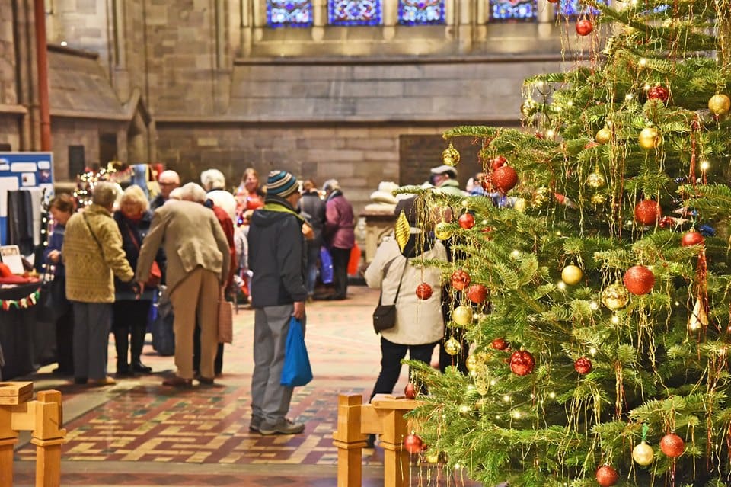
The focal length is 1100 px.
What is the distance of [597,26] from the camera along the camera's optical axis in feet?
11.2

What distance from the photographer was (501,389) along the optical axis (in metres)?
3.53

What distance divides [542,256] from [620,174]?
35 cm

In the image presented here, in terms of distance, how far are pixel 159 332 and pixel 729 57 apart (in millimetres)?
7117

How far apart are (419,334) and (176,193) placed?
299 cm

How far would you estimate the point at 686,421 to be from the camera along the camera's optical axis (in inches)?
118

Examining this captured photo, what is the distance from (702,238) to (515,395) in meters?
0.88

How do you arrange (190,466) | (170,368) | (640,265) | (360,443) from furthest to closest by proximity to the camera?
1. (170,368)
2. (190,466)
3. (360,443)
4. (640,265)

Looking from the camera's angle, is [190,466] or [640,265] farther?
[190,466]

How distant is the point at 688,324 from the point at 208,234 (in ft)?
18.2

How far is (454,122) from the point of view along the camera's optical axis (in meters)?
19.3

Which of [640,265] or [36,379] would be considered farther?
[36,379]

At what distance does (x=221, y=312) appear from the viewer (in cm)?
834

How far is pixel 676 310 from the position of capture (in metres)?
3.22

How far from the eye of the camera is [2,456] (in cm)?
436

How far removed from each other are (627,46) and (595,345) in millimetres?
931

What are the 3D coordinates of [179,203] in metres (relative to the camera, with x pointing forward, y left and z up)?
(8.21, 1.39, 0.30)

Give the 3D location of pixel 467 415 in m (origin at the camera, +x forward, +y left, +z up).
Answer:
(3.63, -0.34, -0.57)

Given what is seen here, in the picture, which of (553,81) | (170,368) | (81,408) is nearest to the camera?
(553,81)

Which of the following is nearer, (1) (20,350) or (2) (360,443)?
(2) (360,443)

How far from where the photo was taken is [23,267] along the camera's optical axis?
9211mm

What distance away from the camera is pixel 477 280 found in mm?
3367

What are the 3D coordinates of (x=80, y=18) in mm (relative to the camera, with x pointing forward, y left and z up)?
(17859, 4624, 3642)
